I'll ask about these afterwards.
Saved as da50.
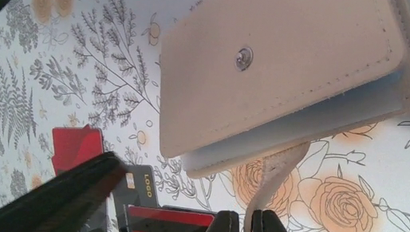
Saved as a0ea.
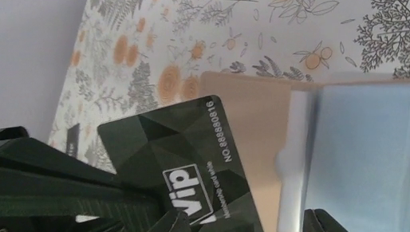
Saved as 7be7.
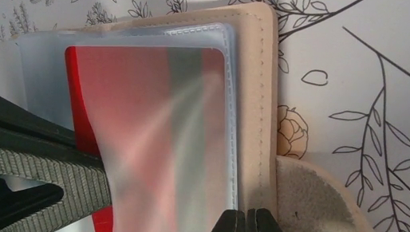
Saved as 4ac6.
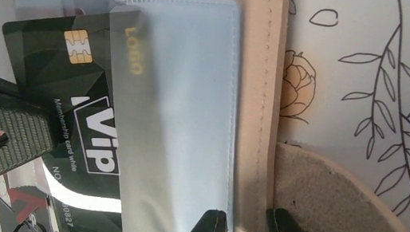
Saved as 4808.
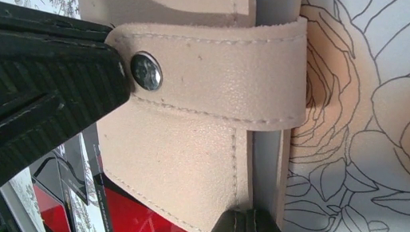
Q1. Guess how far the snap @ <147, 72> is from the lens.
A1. 3.2 inches

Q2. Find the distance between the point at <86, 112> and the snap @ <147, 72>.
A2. 0.7 inches

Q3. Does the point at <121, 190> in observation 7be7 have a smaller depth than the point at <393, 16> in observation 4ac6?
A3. no

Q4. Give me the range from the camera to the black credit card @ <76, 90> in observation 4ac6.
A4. 5.1 inches

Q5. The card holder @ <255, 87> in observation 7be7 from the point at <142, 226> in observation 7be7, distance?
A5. 2.6 inches

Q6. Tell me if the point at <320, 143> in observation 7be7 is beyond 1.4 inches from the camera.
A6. yes

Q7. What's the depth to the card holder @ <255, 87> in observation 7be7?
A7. 3.5 inches

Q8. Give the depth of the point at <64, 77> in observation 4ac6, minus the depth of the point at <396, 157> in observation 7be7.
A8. 2.3 inches

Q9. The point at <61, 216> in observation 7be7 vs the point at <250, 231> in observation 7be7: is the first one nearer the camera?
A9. no

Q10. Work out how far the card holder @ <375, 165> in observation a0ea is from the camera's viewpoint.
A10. 6.9 inches

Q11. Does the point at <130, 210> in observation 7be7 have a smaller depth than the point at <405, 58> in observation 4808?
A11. no

